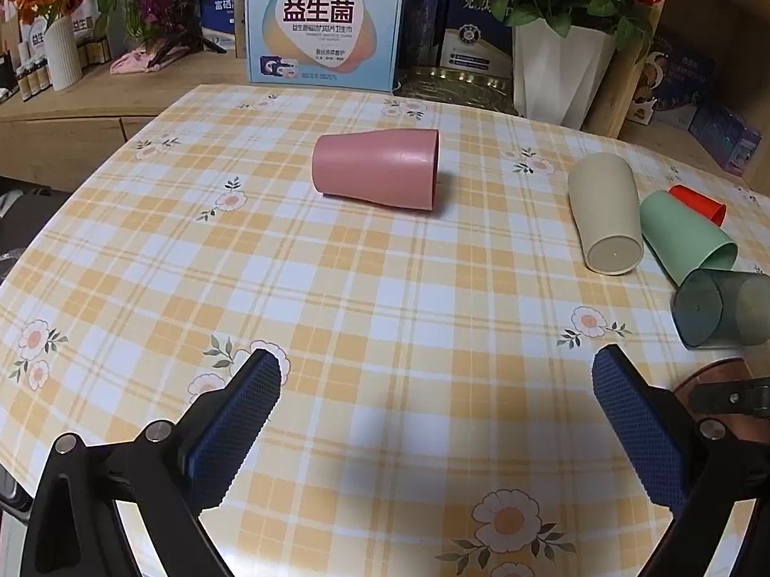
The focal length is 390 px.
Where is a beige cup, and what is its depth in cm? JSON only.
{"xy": [602, 185], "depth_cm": 32.7}
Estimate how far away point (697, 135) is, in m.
0.761
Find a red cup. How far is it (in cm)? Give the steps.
Position in the image: (390, 167)
Endpoints: (371, 201), (376, 131)
Apparent size = √((376 - 371)² + (201 - 131)²) = 70 px
Actual size ≈ 6.0 cm
Depth = focal length × actual size / apparent size = 390 × 6.0 / 70 = 33.4 cm
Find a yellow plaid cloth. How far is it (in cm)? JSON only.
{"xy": [438, 474], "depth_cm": 18.6}
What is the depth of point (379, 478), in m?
0.179
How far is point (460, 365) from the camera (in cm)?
24.2
